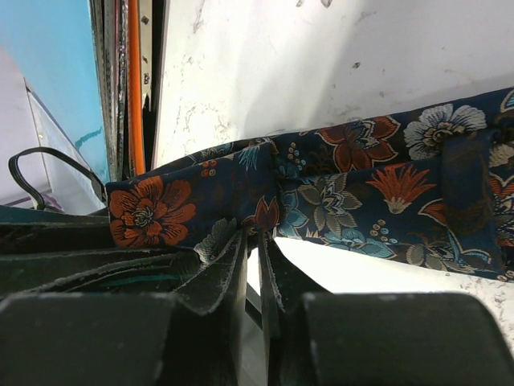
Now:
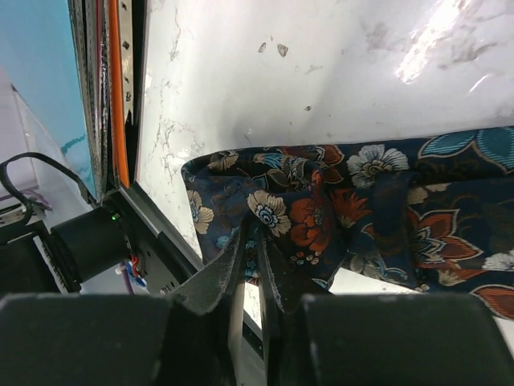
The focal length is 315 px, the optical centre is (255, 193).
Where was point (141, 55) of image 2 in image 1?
[161, 31]
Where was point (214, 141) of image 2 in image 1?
[241, 119]
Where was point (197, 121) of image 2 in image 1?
[223, 98]
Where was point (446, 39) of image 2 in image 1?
out of view
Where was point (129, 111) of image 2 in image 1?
[147, 95]
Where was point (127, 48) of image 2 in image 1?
[146, 23]
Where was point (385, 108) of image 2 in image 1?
[458, 52]
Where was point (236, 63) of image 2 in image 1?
[269, 25]
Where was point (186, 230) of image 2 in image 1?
hidden
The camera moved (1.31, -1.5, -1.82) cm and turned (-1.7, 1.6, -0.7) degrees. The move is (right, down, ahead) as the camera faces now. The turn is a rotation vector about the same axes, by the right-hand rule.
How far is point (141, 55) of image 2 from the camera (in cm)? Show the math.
Same point in image 1: (161, 31)
Lens distortion: small
Corrected for the turn = (161, 31) rotated by (1.7, -1.6, 0.7) degrees = (152, 16)
Disparity in y = 16 - 55 = -39 px
Pixels from centre = 16 - 193 = -177 px
Depth = (focal length * move down - pixels from centre * move ahead) / disparity = (315 * (-1.5) - (-177) * (-1.82)) / (-39) = (-472.5 - 322.14) / (-39) = -794.64 / (-39) = 20.4 cm
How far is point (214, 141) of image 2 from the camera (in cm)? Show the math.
Same point in image 1: (241, 119)
Lens distortion: small
Corrected for the turn = (241, 119) rotated by (1.7, -1.6, 0.7) degrees = (233, 109)
Disparity in y = 109 - 141 = -32 px
Pixels from centre = 109 - 193 = -84 px
Depth = (focal length * move down - pixels from centre * move ahead) / disparity = (315 * (-1.5) - (-84) * (-1.82)) / (-32) = (-472.5 - 152.88) / (-32) = -625.38 / (-32) = 19.5 cm
